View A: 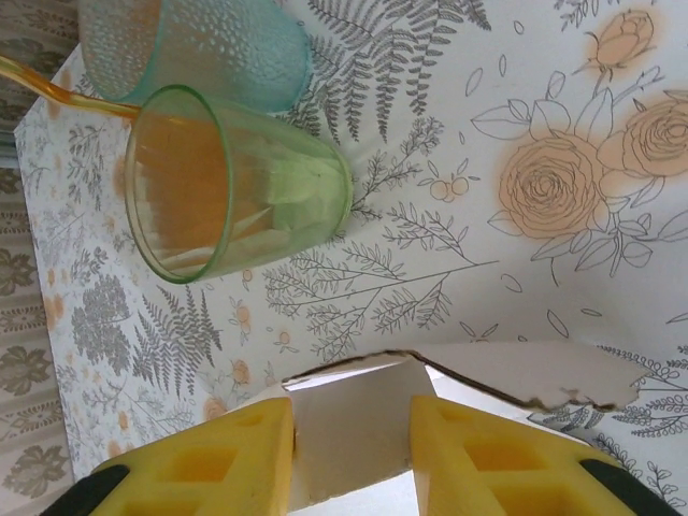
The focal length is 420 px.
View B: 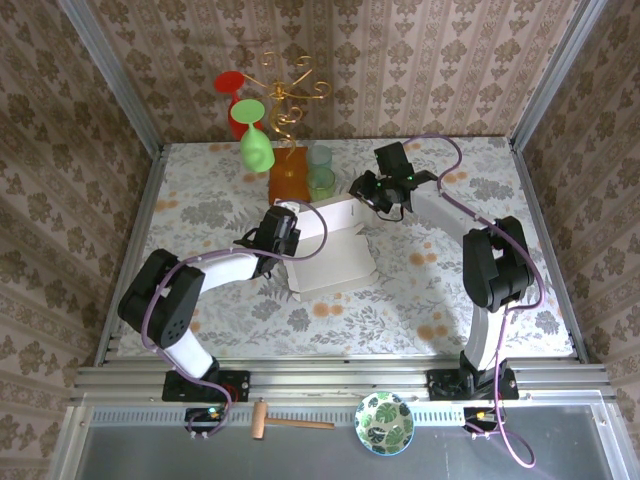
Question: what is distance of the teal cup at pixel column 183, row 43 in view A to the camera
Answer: Around 16.8cm.

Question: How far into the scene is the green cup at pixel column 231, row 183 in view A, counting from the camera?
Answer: It's roughly 15.3cm from the lens.

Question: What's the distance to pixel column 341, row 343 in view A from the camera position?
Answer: Somewhere near 24.7cm.

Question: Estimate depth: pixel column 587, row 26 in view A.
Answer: Around 15.9cm.

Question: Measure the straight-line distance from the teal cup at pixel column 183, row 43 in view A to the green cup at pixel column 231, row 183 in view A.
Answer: 6.6cm or so.

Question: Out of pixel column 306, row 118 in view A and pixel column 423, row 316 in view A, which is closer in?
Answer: Pixel column 423, row 316 in view A, I think.

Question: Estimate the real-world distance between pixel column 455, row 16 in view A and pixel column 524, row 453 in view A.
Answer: They're about 18.7cm apart.

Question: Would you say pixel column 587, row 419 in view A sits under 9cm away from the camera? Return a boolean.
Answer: False

